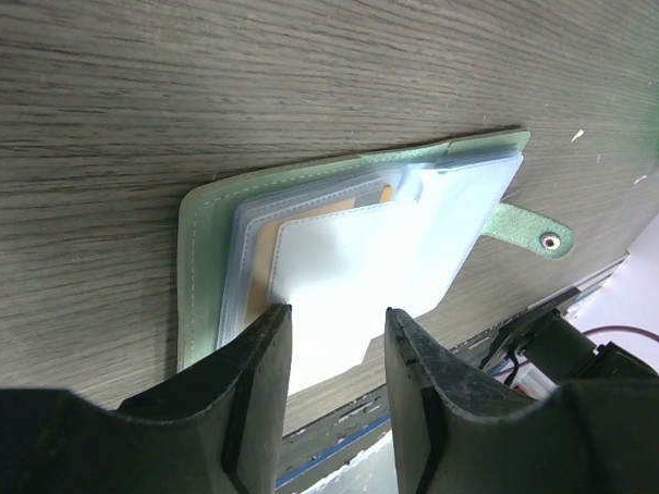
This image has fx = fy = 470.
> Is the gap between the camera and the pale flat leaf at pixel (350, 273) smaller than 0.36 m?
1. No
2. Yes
2
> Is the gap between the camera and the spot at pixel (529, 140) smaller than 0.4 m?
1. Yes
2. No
1
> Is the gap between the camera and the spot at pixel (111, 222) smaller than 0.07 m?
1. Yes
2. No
2
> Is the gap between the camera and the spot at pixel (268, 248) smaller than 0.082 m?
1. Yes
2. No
2
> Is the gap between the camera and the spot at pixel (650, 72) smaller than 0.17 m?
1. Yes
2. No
2
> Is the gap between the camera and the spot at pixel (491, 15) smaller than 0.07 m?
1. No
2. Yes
1
